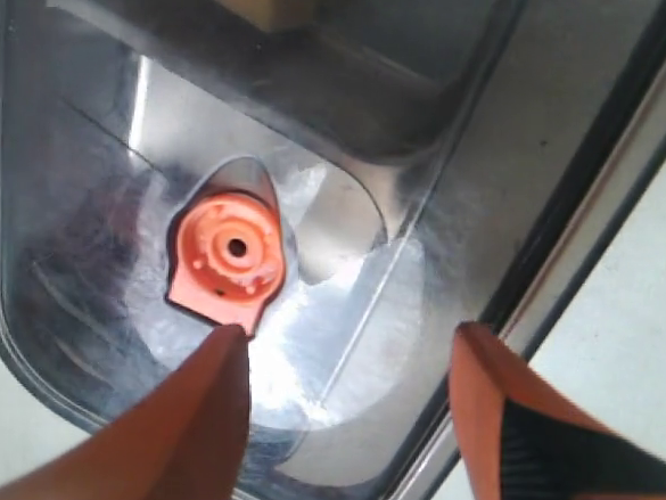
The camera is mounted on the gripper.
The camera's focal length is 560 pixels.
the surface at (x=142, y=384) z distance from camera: 9 inches
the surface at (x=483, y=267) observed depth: 8 inches
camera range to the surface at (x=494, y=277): 8 inches
